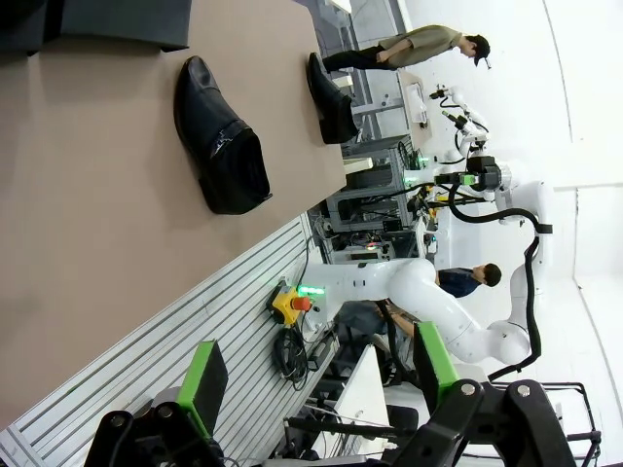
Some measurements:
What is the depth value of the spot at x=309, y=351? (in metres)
1.104 metres
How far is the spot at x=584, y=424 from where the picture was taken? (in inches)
77.0 inches
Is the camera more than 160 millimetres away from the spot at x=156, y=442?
no
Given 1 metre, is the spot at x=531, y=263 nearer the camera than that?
yes
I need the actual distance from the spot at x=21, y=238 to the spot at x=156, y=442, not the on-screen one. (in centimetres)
34.4 centimetres
